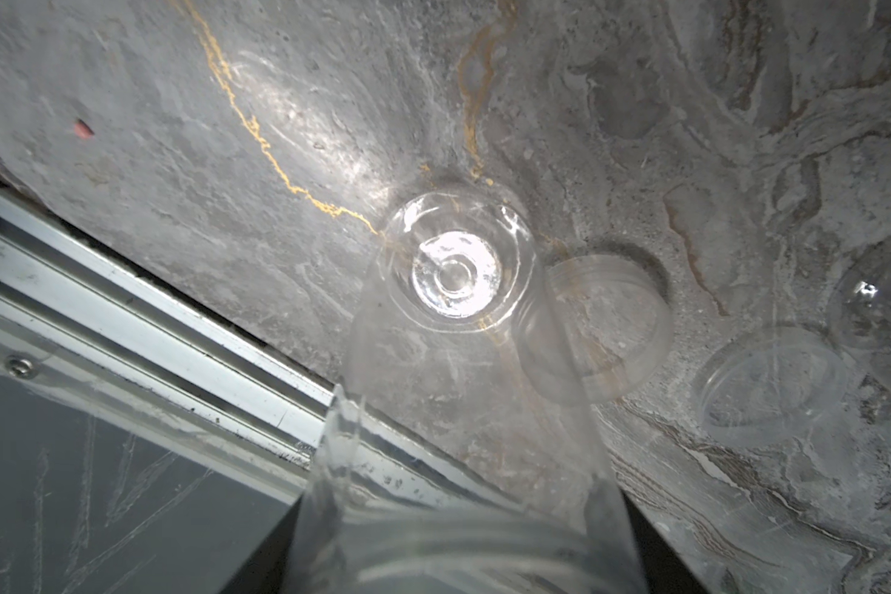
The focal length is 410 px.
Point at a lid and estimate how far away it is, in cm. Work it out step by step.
Location: (600, 332)
Edges: (570, 337), (665, 300)
Size in the image = √((665 - 570)² + (337 - 300)²) = 102 px
Real size ≈ 4.4 cm
Depth = focal length × real size / size in the image = 410 × 4.4 / 102 = 17.7 cm
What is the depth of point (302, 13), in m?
0.124
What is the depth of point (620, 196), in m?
0.155
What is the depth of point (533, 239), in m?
0.163
